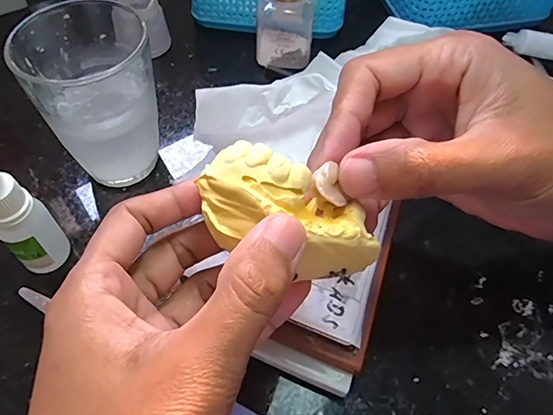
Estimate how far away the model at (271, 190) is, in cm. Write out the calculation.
Edge pixels: (199, 175), (372, 264)
Physical span ~ 6.8 cm
Span in the image = sqrt((372 - 199)**2 + (264 - 175)**2) = 195 px
Focal length ~ 430 px
Depth = focal length * physical span / span in the image = 430 * 6.8 / 195 = 15.0 cm
